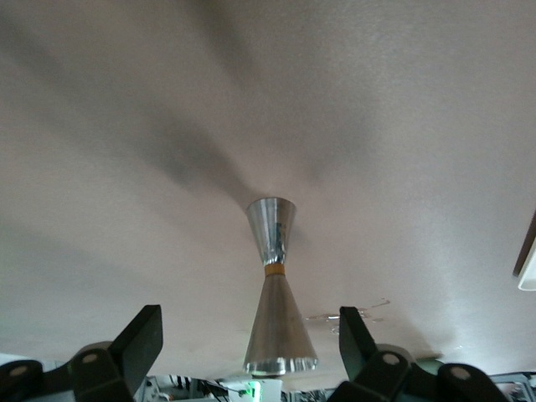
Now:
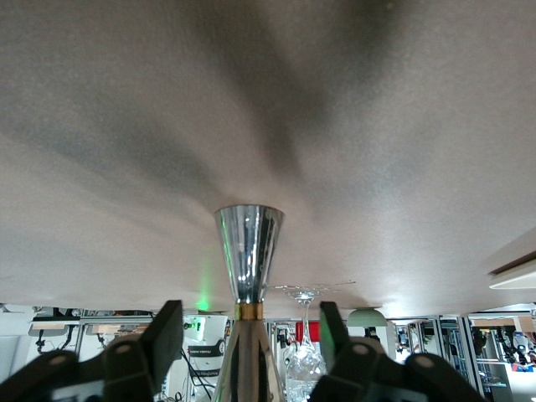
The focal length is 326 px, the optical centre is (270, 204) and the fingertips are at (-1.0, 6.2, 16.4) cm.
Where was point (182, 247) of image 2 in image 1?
[227, 259]
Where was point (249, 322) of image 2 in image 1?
[270, 278]
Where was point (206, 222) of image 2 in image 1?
[241, 223]
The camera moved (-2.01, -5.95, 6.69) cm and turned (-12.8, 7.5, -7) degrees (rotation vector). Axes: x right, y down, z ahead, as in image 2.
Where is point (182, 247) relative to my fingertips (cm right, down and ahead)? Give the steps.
Match in image 1: (227, 259)
Lens distortion: small
Corrected for the turn = (227, 259) rotated by (12.8, -7.5, 7) degrees = (181, 178)
Shift in y = 178 − 247 = -69 px
Pixels from centre = 178 − 204 = -26 px
Depth = (focal length × move down − pixels from centre × move ahead) / shift = (326 × (-5.95) − (-26) × 6.69) / (-69) = (-1939.7 − (-173.94)) / (-69) = -1765.76 / (-69) = 25.6 cm
Right of the camera = (x − centre x) × depth / focal length = (182 − 270) × 25.6 / 326 = -6.9 cm
Down from the camera = (y − centre y) × depth / focal length = (247 − 204) × 25.6 / 326 = 3.4 cm
From the fingertips = (right, down, depth) − fingertips = (-6.9, 3.4, 25.6) − (-1.0, 6.2, 16.4) = (-5.9, -2.8, 9.2) cm
Between the fingers? no
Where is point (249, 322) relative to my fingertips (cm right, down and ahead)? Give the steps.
Match in image 1: (270, 278)
Lens distortion: small
Corrected for the turn = (270, 278) rotated by (12.8, -7.5, 7) degrees = (223, 201)
Shift in y = 201 − 322 = -121 px
Pixels from centre = 201 − 204 = -3 px
Depth = (focal length × move down − pixels from centre × move ahead) / shift = (326 × (-5.95) − (-3) × 6.69) / (-121) = (-1939.7 − (-20.07)) / (-121) = -1919.63 / (-121) = 15.9 cm
Right of the camera = (x − centre x) × depth / focal length = (249 − 270) × 15.9 / 326 = -1.0 cm
Down from the camera = (y − centre y) × depth / focal length = (322 − 204) × 15.9 / 326 = 5.8 cm
From the fingertips = (right, down, depth) − fingertips = (-1.0, 5.8, 15.9) − (-1.0, 6.2, 16.4) = (0.0, -0.4, -0.5) cm
Between the fingers? yes
